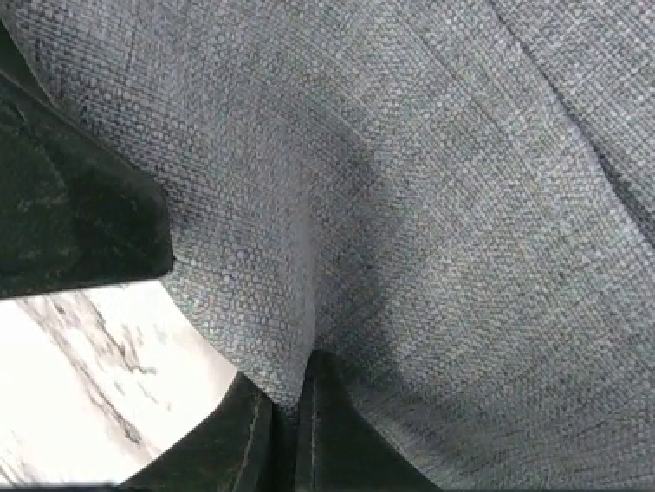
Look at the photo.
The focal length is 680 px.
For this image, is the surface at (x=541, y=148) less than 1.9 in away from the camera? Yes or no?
No
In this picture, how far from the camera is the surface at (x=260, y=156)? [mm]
113 mm
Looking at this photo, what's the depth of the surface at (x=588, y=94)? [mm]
102 mm
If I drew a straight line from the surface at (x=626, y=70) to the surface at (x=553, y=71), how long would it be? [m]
0.010 m
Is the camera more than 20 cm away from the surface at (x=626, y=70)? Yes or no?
No
